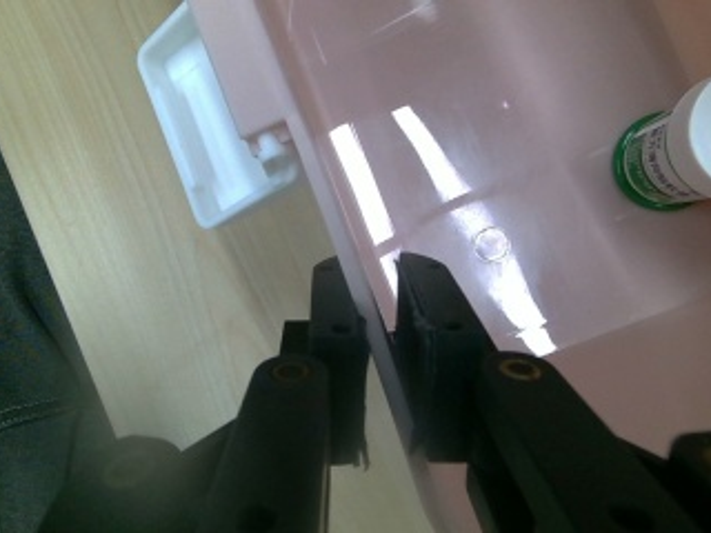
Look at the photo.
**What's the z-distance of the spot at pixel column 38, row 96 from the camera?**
Roughly 0.218 m.

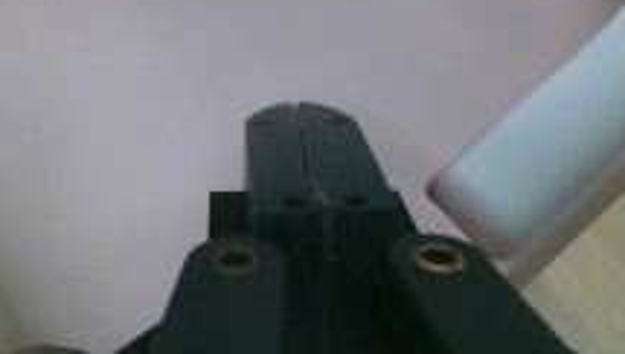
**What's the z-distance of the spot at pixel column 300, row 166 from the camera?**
Roughly 0.093 m.

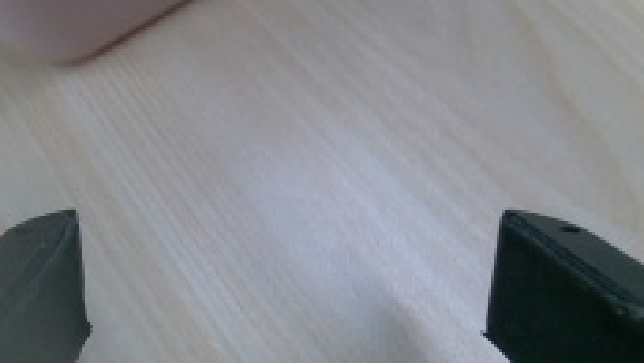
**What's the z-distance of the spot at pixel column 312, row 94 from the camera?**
Roughly 0.168 m.

